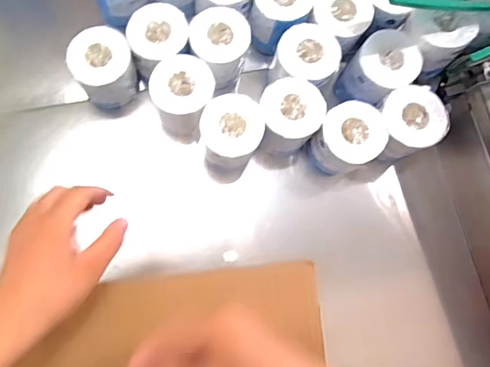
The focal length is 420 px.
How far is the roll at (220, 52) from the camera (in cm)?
72.3
